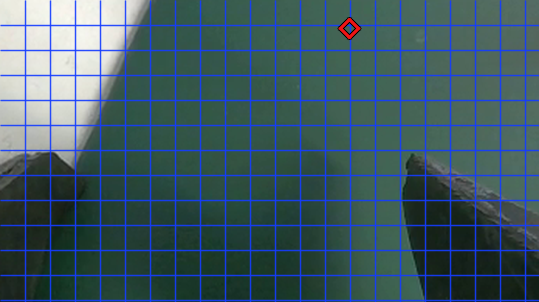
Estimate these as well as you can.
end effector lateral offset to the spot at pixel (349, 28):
4.3cm right
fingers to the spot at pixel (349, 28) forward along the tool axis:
7.7cm
